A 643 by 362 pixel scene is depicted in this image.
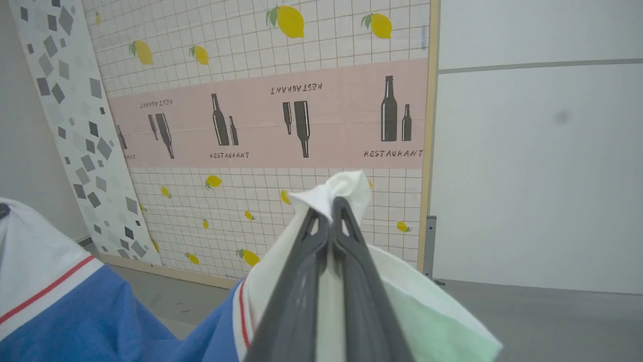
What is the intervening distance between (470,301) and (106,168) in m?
1.742

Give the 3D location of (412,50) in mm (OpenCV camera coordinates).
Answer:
(239, -338, 644)

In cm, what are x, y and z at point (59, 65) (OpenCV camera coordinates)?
(-116.9, -50.6, 103.1)

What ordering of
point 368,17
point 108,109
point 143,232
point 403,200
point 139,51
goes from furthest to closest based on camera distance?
1. point 143,232
2. point 108,109
3. point 139,51
4. point 403,200
5. point 368,17

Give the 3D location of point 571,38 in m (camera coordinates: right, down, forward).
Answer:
(0.710, -0.400, 0.660)

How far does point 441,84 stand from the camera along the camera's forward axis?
0.792m

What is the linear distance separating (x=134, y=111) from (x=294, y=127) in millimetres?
710

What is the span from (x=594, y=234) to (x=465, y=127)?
57.5 cm

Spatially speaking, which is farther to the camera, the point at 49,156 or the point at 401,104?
the point at 49,156

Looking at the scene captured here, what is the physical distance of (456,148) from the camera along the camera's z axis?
0.844 m

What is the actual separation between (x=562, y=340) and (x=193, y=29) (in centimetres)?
162.0

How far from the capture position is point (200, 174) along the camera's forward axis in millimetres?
996

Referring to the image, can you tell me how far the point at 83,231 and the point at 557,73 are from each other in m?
2.343

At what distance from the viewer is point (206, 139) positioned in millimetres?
928

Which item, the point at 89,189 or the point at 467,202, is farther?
the point at 89,189

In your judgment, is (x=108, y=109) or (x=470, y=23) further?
(x=108, y=109)

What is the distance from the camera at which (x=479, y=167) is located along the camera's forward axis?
842mm

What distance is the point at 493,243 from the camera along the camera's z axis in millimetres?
911

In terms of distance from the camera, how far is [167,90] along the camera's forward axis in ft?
2.985

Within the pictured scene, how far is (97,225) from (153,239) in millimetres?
437

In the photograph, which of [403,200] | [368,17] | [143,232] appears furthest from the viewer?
[143,232]

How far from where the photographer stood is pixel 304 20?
27.45 inches

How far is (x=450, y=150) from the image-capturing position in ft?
2.796
